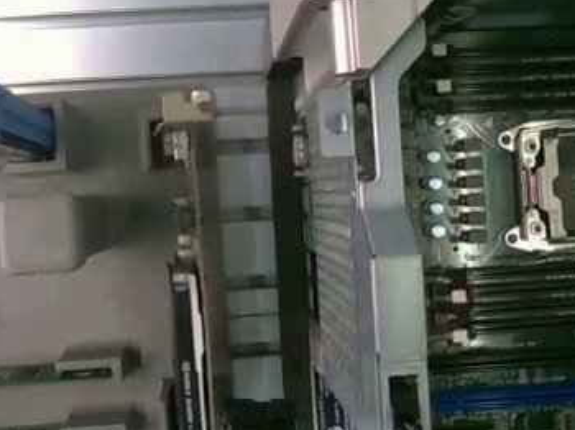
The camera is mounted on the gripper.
> camera distance: the spot at 416,276 less than the spot at 245,312? (Y/N)
Y
> camera distance: the spot at 273,281 less than the spot at 326,207? (Y/N)
N
> does the spot at 271,324 exceed 18 cm in distance from the camera
(Y/N)
Y
> Tell me the distance from the viewpoint to the spot at 485,416. Use centimeters. Round it. Reply in plain English.
It's roughly 38 cm from the lens.
> How far does the spot at 326,207 sit from the spot at 271,324 in centimeters? Round it. Reply in plain English.
The distance is about 11 cm.
> Let me know whether the spot at 260,327 is farther from the camera than 20 cm. (Y/N)
Y
